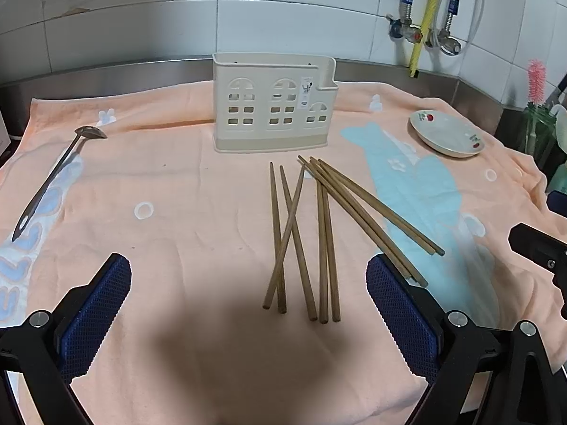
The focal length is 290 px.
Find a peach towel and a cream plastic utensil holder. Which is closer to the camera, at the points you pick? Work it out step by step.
Peach towel: pixel (174, 208), depth ~ 34.6 cm
Cream plastic utensil holder: pixel (274, 104), depth ~ 41.4 cm
Comparison: 34.6 < 41.4
Closer: peach towel
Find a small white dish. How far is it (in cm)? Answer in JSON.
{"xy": [448, 137], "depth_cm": 53.6}
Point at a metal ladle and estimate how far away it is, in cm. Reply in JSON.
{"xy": [42, 190], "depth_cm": 33.3}
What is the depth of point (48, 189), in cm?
33.4
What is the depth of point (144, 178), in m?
0.383
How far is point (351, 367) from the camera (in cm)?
20.0
